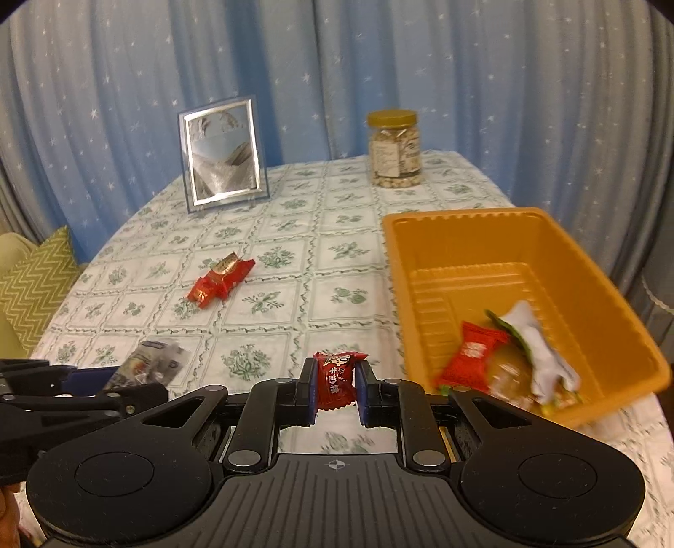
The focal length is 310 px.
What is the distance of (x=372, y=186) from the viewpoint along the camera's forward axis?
569mm

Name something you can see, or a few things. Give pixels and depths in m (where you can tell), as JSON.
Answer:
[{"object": "green zigzag cushion", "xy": [36, 282]}, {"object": "red wrapped candy", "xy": [335, 379], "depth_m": 0.129}, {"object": "white-and-green wrapper", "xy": [535, 341], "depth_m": 0.231}]

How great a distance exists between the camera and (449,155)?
0.686 m

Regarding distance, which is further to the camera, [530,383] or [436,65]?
[436,65]

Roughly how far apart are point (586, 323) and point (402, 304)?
19.4 centimetres

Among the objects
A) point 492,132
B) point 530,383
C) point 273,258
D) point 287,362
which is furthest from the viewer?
point 492,132

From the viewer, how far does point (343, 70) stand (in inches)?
24.92

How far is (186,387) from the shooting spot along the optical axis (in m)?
0.272

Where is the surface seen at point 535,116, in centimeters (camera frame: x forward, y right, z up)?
(65.6, 56.3, 49.5)

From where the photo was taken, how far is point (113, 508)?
3.5cm

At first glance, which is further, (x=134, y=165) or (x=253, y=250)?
(x=134, y=165)

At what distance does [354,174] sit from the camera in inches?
25.00

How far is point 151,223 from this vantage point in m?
0.597

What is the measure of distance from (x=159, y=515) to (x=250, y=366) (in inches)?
10.19

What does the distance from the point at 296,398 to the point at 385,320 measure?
0.229 metres

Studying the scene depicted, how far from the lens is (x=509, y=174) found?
83.0 centimetres

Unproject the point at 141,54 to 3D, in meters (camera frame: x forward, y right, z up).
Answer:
(0.560, -0.537, 0.657)

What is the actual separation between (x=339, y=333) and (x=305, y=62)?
0.658 metres
